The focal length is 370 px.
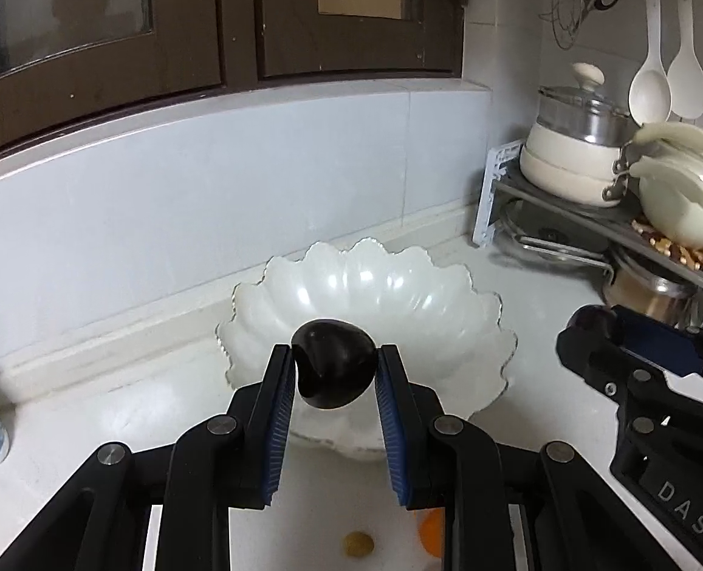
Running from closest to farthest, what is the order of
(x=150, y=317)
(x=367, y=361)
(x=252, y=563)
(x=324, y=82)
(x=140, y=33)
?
(x=367, y=361) → (x=252, y=563) → (x=140, y=33) → (x=150, y=317) → (x=324, y=82)

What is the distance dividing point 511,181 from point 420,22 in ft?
0.908

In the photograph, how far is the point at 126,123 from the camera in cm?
29.2

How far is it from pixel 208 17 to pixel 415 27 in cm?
30.6

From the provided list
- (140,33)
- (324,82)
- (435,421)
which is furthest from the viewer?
(324,82)

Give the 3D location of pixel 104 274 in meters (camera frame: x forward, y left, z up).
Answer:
(0.325, 0.254, 0.008)

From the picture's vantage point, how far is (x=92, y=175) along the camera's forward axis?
0.891ft

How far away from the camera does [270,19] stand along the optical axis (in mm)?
339

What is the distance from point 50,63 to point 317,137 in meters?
0.313

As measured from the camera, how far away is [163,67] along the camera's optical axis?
30.8 cm

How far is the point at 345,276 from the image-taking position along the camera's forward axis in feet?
1.507

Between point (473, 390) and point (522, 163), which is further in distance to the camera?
point (522, 163)

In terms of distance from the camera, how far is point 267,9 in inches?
12.99

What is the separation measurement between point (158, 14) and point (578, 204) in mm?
559

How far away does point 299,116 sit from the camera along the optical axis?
36.6 centimetres

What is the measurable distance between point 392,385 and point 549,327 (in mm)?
428

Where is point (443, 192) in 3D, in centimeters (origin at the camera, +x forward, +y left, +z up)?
(56.7, -14.6, 14.5)

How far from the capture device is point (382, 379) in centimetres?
10.6

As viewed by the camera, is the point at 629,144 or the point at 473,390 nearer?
the point at 473,390

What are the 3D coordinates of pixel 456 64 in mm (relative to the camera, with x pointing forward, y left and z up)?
(530, -181, 366)

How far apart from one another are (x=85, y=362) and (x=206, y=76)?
0.352m

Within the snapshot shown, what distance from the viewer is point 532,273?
1.772 ft

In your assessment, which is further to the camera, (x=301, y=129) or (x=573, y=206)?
(x=573, y=206)
